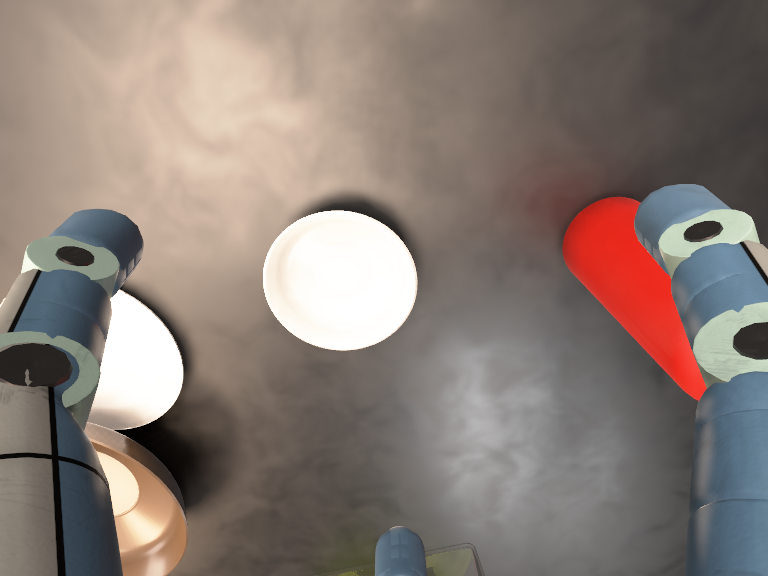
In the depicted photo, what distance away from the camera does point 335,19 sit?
1.074 feet

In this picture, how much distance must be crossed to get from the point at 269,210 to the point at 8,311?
12.76 inches

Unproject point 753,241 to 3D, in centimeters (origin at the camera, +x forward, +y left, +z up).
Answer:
(8.5, -7.0, 0.9)

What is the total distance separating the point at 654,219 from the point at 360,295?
12.74 inches

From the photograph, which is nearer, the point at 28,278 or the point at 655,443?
the point at 28,278

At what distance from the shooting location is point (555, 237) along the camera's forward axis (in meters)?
0.40

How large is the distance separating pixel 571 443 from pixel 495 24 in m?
0.43

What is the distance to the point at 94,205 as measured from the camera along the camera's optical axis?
0.39m

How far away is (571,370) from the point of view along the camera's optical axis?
46.3cm

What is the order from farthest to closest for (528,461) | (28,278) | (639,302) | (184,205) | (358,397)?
(528,461) → (358,397) → (184,205) → (639,302) → (28,278)

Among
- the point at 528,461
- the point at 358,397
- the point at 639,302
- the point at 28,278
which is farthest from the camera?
the point at 528,461

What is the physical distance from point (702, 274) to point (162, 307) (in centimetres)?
43.9

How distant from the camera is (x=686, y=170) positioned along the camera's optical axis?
0.38m

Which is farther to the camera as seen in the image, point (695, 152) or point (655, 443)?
point (655, 443)

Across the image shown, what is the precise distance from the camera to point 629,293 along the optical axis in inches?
11.47

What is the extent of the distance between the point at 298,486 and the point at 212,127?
40.3cm

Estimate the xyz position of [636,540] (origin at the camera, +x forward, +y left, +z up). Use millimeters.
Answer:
(579, -324, -324)

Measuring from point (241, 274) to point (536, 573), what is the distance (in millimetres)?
554

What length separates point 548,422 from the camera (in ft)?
1.62

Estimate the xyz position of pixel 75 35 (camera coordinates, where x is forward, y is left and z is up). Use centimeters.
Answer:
(33.1, 22.6, 18.5)

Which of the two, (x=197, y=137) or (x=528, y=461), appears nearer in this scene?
(x=197, y=137)

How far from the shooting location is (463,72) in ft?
1.12

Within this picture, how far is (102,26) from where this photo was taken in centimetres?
32.9
